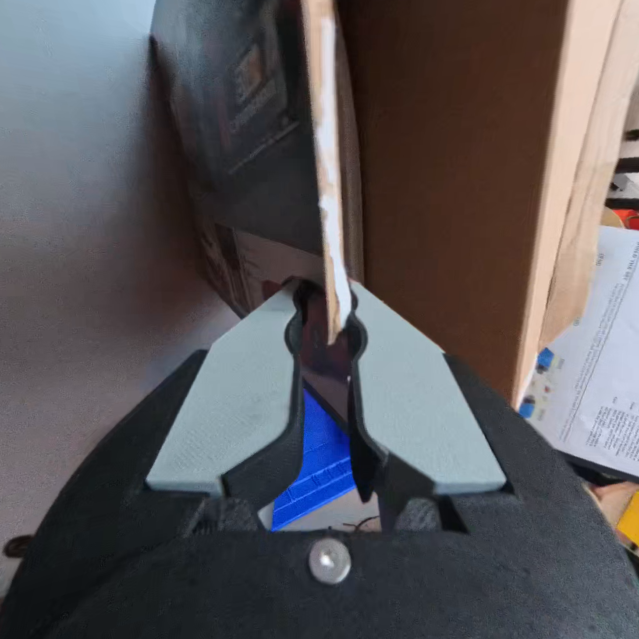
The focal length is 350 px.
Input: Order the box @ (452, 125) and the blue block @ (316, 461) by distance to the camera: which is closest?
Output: The box
